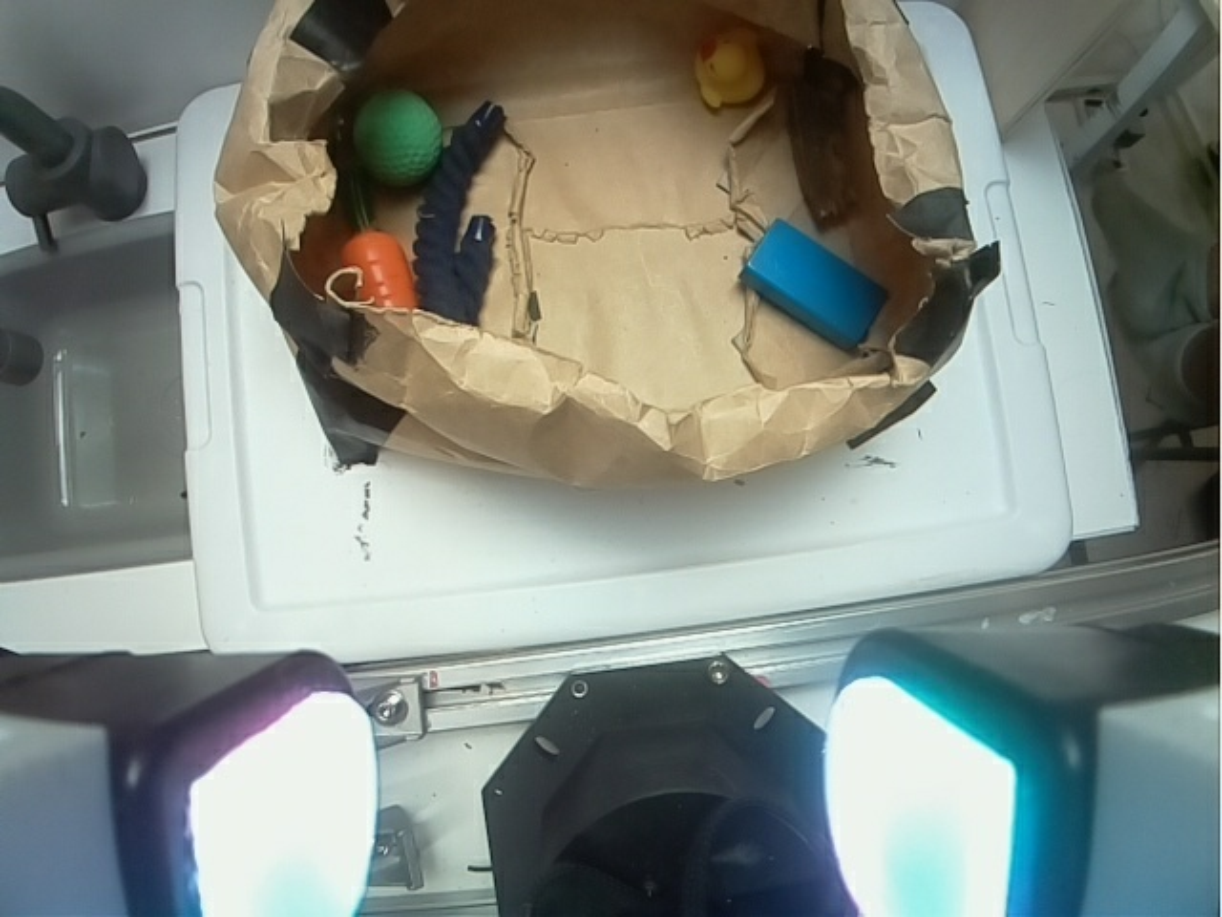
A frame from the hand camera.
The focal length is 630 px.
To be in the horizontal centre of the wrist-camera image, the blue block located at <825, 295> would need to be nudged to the left.
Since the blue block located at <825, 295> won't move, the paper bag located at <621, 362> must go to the right in the image to meet it.
